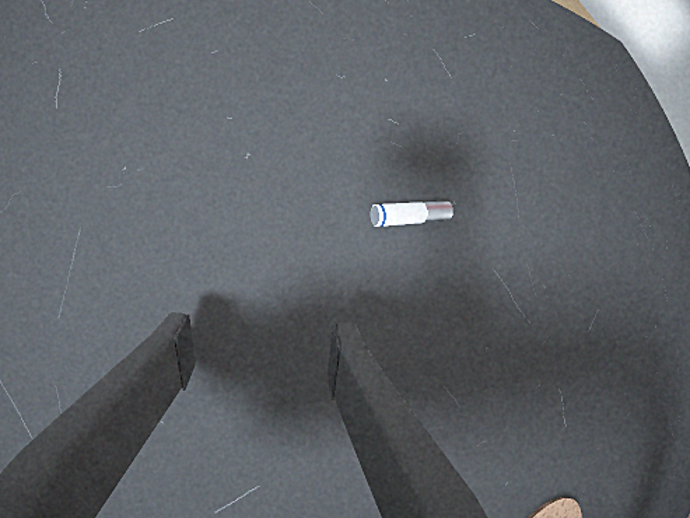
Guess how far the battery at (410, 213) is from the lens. ~16.3 cm
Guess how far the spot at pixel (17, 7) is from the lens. ~11.5 cm
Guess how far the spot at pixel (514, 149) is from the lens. ~22.2 cm
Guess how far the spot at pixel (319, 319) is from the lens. ~14.7 cm
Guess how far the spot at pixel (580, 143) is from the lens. ~26.8 cm
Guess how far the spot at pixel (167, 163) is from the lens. ~13.8 cm
